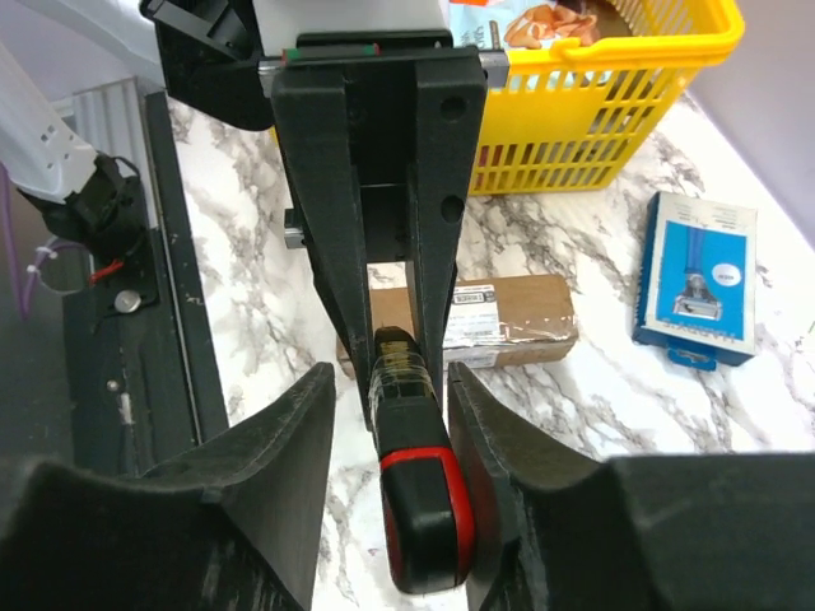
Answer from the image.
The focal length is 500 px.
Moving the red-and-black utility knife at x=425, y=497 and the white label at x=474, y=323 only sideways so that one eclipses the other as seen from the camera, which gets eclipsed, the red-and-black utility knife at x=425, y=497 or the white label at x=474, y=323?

The white label.

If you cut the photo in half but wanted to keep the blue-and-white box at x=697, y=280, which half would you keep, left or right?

Right.

